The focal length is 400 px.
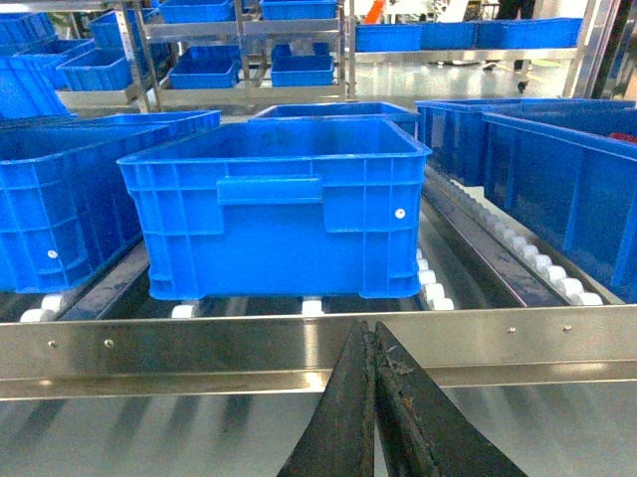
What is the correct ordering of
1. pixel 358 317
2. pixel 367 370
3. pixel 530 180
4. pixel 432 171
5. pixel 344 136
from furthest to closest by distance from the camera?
pixel 432 171 → pixel 344 136 → pixel 530 180 → pixel 358 317 → pixel 367 370

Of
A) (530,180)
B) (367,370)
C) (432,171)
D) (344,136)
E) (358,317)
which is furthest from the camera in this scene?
(432,171)

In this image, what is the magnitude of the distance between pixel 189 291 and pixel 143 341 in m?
0.074

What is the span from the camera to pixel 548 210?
23.63 inches

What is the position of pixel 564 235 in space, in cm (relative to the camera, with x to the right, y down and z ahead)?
(32.8, -1.6, 54.5)

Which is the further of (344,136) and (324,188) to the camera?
(344,136)

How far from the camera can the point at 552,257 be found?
0.632m

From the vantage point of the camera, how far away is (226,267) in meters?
0.444

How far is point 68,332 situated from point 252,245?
0.203 m

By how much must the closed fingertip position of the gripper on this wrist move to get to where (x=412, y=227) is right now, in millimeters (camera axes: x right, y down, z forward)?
(81, -44, 318)

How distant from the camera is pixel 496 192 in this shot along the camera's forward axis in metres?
0.796

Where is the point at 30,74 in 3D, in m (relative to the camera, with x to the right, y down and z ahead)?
(-0.808, -0.473, 1.080)

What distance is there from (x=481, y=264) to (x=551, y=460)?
0.393 m

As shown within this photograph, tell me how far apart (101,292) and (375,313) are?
309 mm

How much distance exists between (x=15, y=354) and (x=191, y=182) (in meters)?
0.258

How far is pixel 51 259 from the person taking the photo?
46.9 centimetres

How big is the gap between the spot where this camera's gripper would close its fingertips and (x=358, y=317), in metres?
0.296

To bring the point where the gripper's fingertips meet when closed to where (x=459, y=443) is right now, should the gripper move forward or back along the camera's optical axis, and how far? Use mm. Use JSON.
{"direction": "back", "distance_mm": 37}

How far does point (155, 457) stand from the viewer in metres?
0.676

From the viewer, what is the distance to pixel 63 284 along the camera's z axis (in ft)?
1.578

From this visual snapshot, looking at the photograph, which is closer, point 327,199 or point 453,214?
point 327,199

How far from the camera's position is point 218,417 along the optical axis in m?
0.742

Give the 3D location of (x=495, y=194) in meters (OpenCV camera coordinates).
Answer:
(0.341, -0.106, 0.803)

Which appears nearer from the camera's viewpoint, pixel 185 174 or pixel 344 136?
pixel 185 174

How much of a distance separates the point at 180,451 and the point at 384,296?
49.9 centimetres

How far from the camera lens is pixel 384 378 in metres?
0.078

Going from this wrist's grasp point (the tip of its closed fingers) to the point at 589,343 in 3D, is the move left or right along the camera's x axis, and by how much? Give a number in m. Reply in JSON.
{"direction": "right", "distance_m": 0.269}
